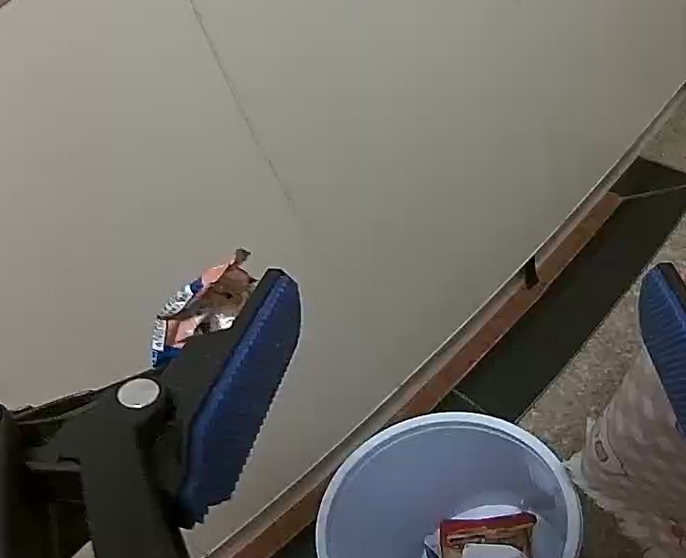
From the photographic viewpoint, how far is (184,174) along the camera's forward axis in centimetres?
48.6

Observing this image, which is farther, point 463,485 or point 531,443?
point 463,485

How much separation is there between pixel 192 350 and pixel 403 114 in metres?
0.536

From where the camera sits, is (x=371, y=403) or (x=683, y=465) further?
(x=371, y=403)

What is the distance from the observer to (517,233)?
83.1 centimetres

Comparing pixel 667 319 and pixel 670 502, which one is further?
pixel 670 502

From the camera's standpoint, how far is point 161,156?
46.5 centimetres

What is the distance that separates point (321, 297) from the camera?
0.652 metres

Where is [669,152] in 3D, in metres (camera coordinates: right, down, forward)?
(0.629, -0.225, 0.989)

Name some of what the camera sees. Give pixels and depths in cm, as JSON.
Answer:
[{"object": "bin", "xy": [372, 489], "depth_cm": 61.0}]

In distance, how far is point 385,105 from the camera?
0.576 meters

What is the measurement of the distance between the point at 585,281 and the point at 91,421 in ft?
3.049

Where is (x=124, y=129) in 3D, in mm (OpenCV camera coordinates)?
(-177, -107, 435)

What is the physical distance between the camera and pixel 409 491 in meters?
0.651

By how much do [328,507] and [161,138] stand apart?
372 mm

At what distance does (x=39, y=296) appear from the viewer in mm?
456

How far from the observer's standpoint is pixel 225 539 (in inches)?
29.93

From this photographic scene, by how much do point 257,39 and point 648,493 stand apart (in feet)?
1.496
